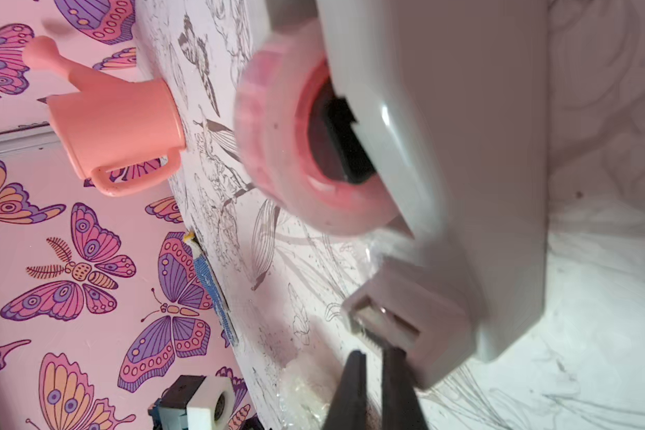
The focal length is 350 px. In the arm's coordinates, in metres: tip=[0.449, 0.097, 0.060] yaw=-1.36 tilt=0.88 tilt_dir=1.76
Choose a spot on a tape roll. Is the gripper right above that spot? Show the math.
Tape roll: at (286, 73)
Spot straight below the gripper: (391, 360)
Error right in the picture ≈ -0.015 m
Error up in the picture ≈ 0.073 m
Picture right, in the arm's axes = (cos(yaw), sin(yaw)) = (cos(-1.36), sin(-1.36)) = (0.209, -0.978)
Picture up, in the arm's axes = (-sin(yaw), cos(yaw)) = (0.978, 0.209)
Move = error right * picture right + error up * picture up = -0.015 * (0.209, -0.978) + 0.073 * (0.978, 0.209) = (0.068, 0.030) m
Target = tip + move = (0.449, 0.097) + (0.068, 0.030) = (0.517, 0.127) m
Length of the move = sqrt(0.068^2 + 0.030^2) = 0.074 m
Lined up (within 0.02 m)? 0.074 >= 0.02, so no
